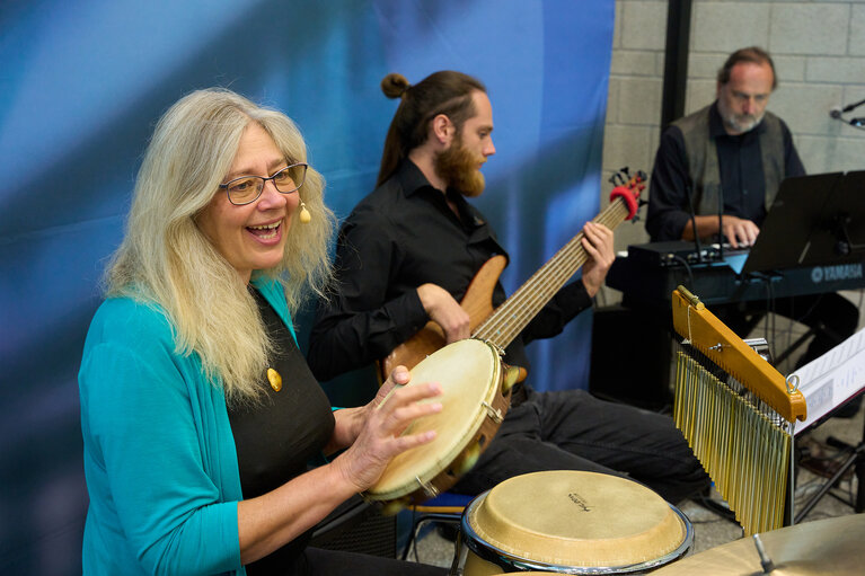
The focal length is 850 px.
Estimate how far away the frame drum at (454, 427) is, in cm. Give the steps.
Edge pixels: (471, 337), (411, 501)
True span ≈ 28.1 cm
Span in pixels = √((471 − 411)² + (501 − 337)²) = 175 px
Distance = focal length × true span / span in pixels = 850 × 28.1 / 175 = 136.5 cm
